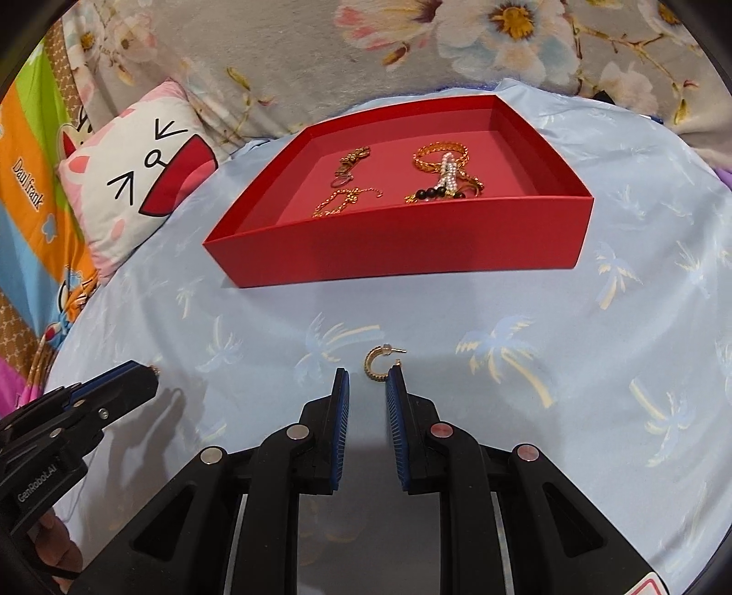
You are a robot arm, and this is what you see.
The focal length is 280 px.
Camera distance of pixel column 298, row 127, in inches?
18.2 inches
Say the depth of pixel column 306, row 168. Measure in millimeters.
307 millimeters
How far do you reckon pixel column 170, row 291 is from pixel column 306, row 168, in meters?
0.210 meters
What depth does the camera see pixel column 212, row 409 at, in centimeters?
14.3 centimeters
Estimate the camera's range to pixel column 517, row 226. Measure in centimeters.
12.2 centimeters
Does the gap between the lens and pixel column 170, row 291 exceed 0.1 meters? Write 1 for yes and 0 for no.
1
